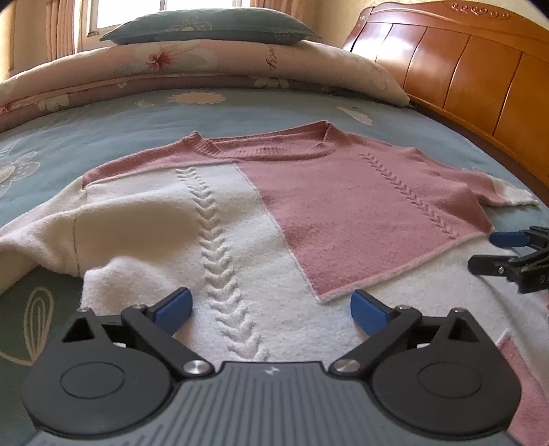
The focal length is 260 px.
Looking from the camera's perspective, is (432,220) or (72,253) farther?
(432,220)

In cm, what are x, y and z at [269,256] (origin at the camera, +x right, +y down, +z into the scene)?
(-0.1, 1.8, 17.9)

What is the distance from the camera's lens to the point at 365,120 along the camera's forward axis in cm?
53.8

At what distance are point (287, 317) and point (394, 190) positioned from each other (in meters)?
0.213

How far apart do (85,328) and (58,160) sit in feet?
1.117

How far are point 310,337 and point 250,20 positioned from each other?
2.897ft

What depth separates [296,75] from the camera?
71.3 cm

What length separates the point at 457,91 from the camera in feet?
2.215

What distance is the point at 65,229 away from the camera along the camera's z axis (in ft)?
0.440

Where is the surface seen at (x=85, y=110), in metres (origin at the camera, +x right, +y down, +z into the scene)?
(-0.496, -0.320, 0.492)

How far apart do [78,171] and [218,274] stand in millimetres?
246

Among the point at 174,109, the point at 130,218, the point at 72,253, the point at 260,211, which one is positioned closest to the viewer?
the point at 72,253

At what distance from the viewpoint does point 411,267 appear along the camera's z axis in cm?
18.1

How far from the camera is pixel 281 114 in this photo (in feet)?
1.561

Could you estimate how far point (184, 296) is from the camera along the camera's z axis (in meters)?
0.132

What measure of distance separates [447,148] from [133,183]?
67.0 cm

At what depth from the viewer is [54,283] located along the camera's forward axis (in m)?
0.130

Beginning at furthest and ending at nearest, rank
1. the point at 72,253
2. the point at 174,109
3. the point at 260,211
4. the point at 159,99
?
the point at 159,99
the point at 174,109
the point at 260,211
the point at 72,253

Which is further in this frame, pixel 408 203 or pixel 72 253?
pixel 408 203

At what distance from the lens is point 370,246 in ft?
0.646

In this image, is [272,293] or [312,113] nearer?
[272,293]

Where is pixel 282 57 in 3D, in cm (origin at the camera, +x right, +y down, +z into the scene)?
(3.4, -53.2, 65.6)

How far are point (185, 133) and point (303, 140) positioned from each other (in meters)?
0.180
